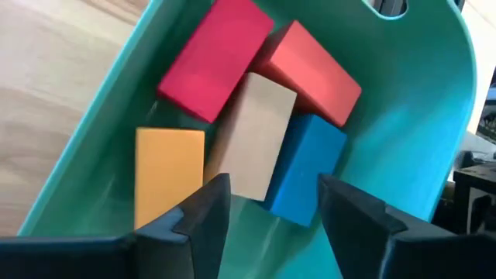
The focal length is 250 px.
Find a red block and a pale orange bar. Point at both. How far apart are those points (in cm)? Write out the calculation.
Red block: at (200, 80), depth ≈ 11.5 cm
Pale orange bar: at (169, 148), depth ≈ 10.8 cm
Gap across the image ≈ 3.3 cm
Depth gap = 11.5 - 10.8 = 0.7 cm
Total distance = √(gap across the image² + depth gap²) = √(3.3² + 0.7²) = 3.4 cm
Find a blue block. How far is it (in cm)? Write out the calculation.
Position in the image: (314, 139)
Edge pixels: (283, 217), (322, 119)
Apparent size = √((322 - 283)² + (217 - 119)²) = 105 px
True size ≈ 6.1 cm
Depth = focal length × true size / apparent size = 250 × 6.1 / 105 = 14.5 cm
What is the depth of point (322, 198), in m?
0.097
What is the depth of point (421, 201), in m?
0.125
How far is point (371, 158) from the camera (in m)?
0.151
